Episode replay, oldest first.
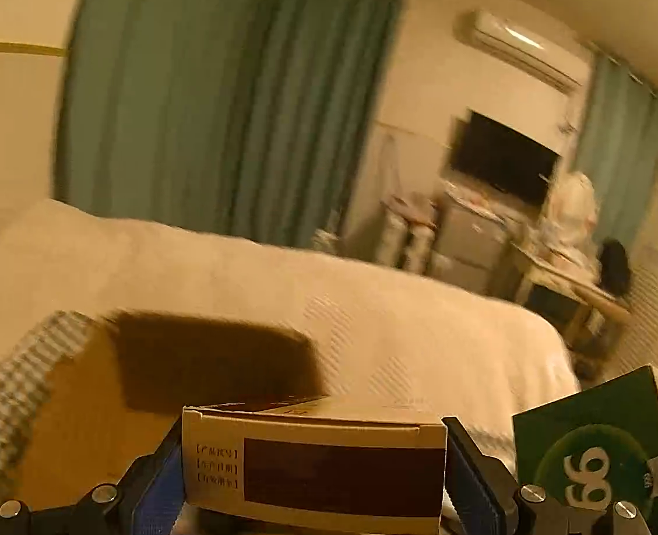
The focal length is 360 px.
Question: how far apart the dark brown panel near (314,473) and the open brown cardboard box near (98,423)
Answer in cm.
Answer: 29.7 centimetres

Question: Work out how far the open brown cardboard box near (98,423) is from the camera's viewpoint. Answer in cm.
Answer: About 26.5 centimetres from the camera.

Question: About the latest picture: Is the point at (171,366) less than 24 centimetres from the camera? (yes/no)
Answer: No.

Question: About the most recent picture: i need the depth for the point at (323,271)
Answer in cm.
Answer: Somewhere near 68.1 centimetres.

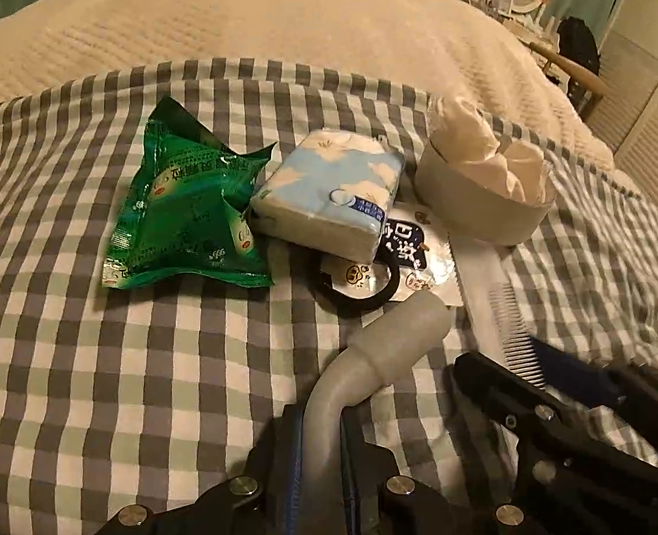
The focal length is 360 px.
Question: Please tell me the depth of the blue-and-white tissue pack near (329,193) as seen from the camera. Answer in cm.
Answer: I'd estimate 13.5 centimetres.

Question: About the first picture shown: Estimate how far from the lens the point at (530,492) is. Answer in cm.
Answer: Looks like 6.6 centimetres.

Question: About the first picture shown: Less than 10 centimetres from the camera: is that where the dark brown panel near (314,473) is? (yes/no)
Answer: Yes.

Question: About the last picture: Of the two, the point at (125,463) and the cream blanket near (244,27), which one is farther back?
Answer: The cream blanket near (244,27) is further away.

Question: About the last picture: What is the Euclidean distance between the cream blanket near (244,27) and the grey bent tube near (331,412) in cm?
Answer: About 27.8 centimetres, straight-line.

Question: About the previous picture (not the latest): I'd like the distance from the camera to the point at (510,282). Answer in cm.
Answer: Looks like 208.2 centimetres.

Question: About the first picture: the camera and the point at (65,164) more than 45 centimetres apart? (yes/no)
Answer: Yes.

